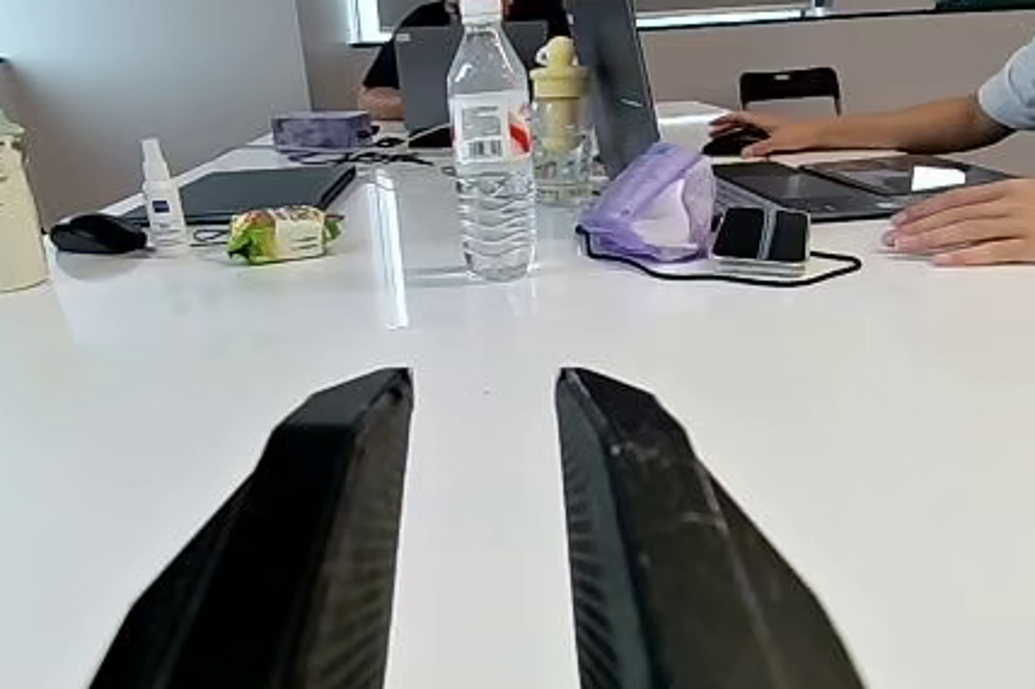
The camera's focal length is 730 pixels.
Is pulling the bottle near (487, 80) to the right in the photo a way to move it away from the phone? no
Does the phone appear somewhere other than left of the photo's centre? yes
